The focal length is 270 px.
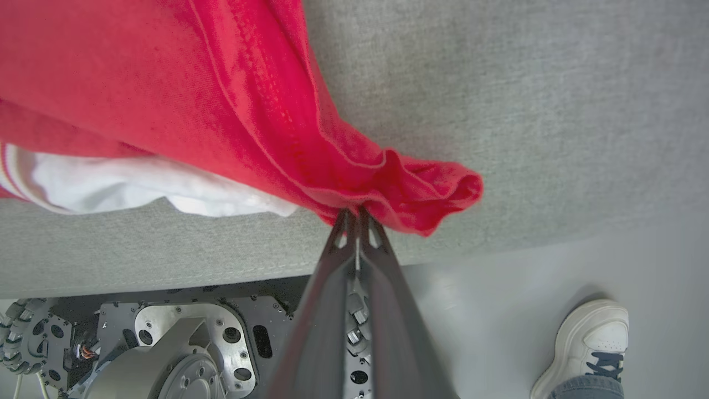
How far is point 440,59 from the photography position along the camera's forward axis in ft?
0.347

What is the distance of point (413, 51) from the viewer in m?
0.106

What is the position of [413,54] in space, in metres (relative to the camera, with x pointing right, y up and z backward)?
(0.024, 0.056, -0.106)

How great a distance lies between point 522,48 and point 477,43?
0.018 m

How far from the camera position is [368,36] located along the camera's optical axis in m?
0.105

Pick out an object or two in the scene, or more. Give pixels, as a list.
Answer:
- floor (498, 288)

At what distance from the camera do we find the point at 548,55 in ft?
0.337

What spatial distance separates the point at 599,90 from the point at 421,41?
0.075 metres

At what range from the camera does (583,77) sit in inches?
4.10

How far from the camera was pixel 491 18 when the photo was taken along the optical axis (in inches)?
3.94

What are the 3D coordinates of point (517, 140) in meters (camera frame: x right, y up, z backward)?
(0.071, 0.024, -0.115)

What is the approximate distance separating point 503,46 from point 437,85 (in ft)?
0.092

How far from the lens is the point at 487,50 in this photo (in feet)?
0.340

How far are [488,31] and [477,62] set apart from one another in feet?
0.037

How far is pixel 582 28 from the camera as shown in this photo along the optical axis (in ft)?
0.323
